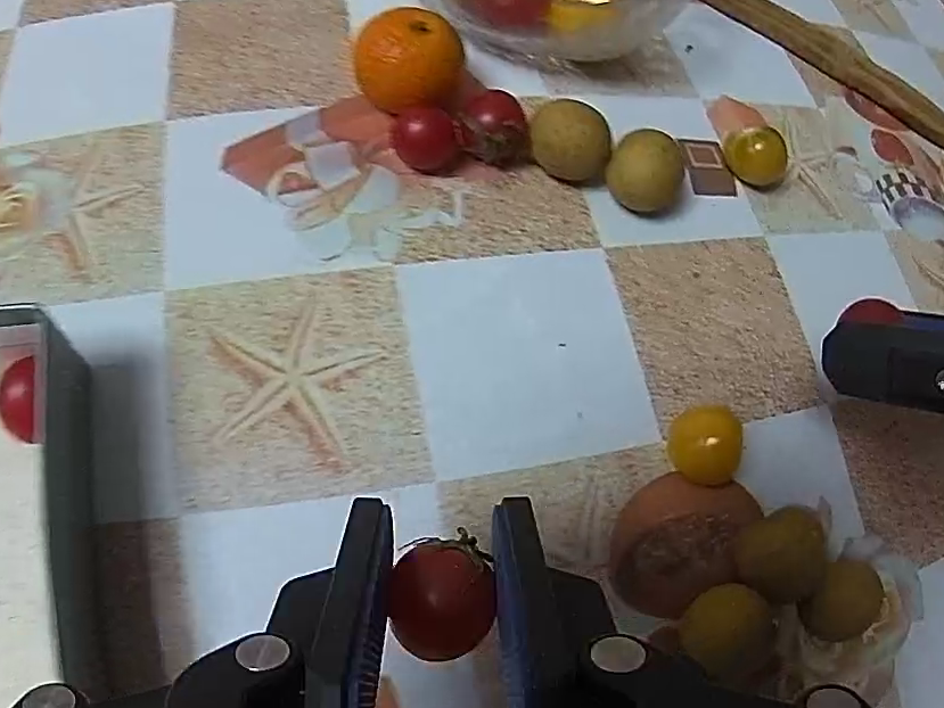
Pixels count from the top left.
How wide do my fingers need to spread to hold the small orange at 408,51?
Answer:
around 1.3 inches
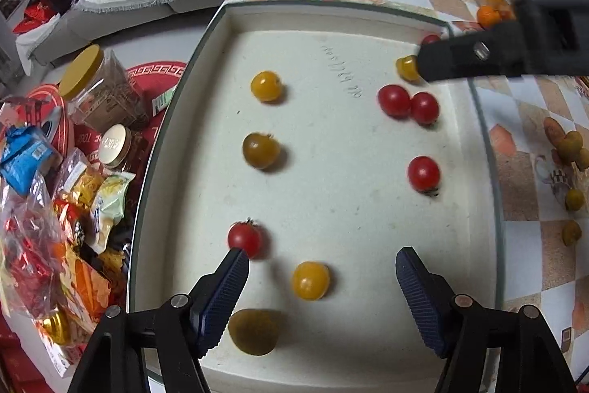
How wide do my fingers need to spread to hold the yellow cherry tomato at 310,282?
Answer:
around 0.8 inches
